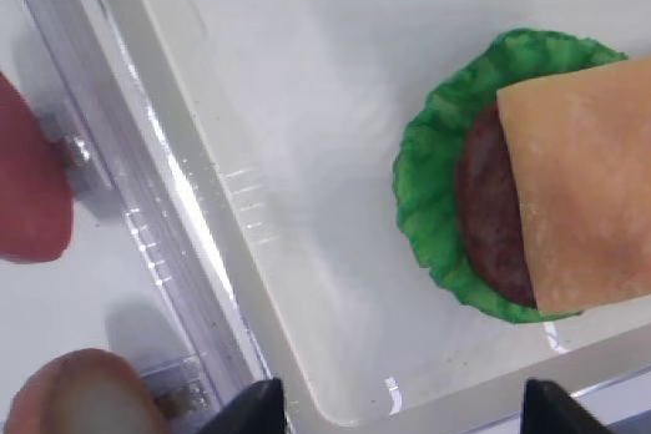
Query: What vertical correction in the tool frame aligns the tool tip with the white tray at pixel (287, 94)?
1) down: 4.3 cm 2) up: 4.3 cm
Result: 2
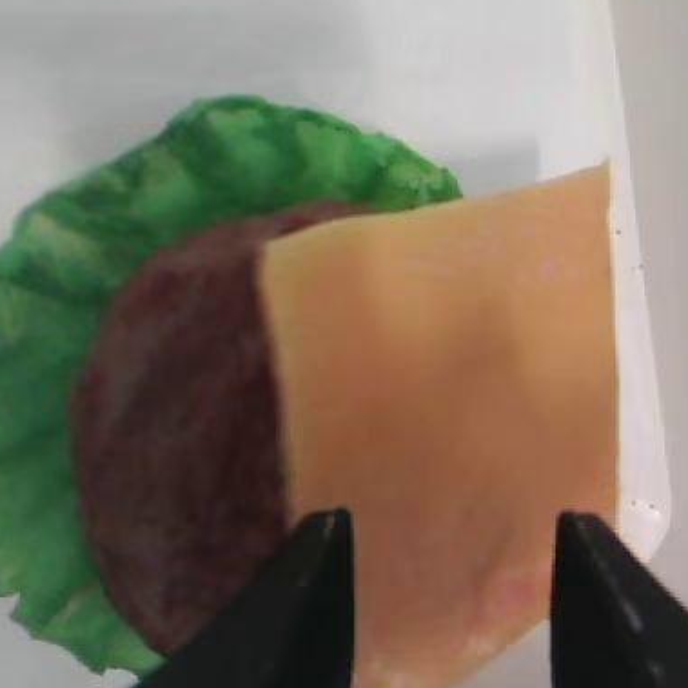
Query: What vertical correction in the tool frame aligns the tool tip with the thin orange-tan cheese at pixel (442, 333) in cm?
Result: up: 1.9 cm
